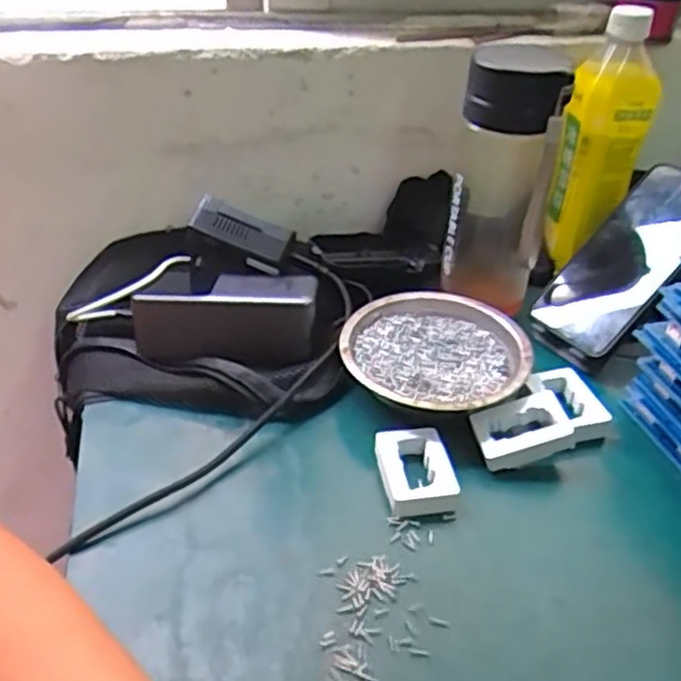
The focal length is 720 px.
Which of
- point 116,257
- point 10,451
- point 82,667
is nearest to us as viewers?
point 82,667

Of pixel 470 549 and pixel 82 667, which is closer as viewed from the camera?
pixel 82 667

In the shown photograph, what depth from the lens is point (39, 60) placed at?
0.543 meters

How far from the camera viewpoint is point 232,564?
1.306ft

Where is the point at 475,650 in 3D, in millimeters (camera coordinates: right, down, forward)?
(66, 153, 357)

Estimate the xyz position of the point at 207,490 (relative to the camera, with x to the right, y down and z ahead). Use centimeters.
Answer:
(-8.0, 9.0, 43.7)

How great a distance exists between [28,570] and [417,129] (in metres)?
0.456

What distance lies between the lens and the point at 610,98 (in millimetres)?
537

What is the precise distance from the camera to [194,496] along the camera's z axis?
0.434 metres

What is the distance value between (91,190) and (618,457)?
1.504 feet

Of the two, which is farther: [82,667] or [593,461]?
[593,461]

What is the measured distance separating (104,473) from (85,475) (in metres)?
0.014

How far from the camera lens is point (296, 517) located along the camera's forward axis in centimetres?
43.0

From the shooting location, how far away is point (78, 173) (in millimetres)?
598

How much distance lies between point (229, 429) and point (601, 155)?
35.3 centimetres

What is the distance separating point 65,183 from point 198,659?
1.343 feet

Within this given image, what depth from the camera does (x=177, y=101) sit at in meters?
0.588

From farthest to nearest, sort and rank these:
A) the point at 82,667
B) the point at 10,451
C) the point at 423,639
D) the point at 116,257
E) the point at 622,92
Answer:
the point at 10,451 → the point at 116,257 → the point at 622,92 → the point at 423,639 → the point at 82,667

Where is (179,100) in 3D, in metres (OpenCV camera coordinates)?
(-0.131, -0.195, 0.588)

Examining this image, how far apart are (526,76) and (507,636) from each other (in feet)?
1.111

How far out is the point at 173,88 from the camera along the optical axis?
57.8cm

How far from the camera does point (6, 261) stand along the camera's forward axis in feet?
2.081

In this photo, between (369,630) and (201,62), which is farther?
(201,62)
